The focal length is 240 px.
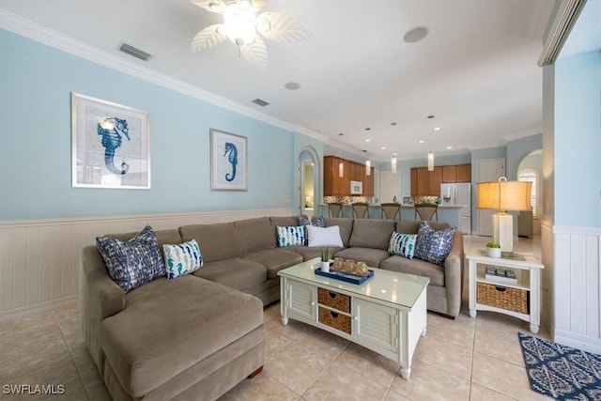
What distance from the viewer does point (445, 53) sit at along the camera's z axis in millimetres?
2664

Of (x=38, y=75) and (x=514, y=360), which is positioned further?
(x=38, y=75)

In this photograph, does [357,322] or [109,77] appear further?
[109,77]

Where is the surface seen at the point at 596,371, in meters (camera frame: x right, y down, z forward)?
(1.99, 1.15, 1.61)

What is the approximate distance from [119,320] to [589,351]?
3.29 metres

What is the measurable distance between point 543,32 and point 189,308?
3754 mm

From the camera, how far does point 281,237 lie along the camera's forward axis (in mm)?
3465

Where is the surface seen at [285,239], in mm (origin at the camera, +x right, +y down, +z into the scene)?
(-211, 557, 3473)

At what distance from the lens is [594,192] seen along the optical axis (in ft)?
6.02

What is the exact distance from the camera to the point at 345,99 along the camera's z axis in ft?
12.9

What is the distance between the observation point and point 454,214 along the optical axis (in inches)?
192

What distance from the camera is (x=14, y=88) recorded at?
2285 millimetres

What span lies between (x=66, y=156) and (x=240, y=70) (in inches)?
85.4

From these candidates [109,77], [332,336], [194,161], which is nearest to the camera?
[332,336]

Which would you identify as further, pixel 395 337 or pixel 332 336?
pixel 332 336

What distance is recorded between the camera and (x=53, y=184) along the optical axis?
2492 mm

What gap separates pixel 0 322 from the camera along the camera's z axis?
7.32ft

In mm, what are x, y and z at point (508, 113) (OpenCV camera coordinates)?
(3979, -1671, 4590)

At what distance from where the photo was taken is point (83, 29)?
235cm

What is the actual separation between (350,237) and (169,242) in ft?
7.92

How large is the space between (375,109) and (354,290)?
3.60 meters

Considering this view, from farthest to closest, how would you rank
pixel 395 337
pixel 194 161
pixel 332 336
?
pixel 194 161, pixel 332 336, pixel 395 337

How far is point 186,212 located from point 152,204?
1.55 ft
